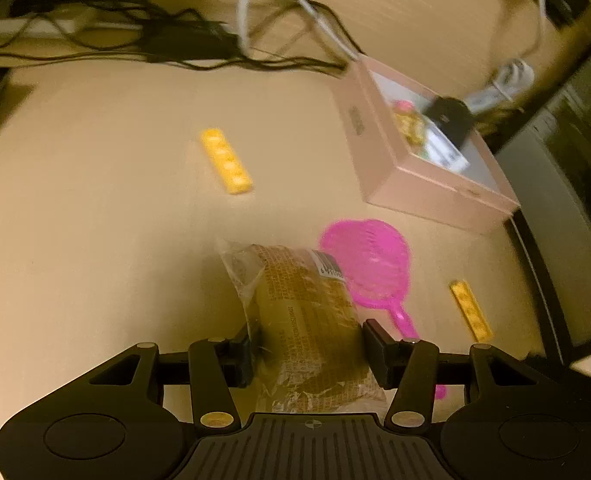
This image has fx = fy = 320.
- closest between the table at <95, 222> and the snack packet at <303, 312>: The snack packet.
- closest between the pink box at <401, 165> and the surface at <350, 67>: The pink box at <401, 165>.
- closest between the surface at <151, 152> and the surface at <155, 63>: The surface at <151, 152>.
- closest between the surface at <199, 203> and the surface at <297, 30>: The surface at <199, 203>.
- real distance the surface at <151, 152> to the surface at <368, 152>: 197 mm.
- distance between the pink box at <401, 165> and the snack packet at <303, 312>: 186 mm.
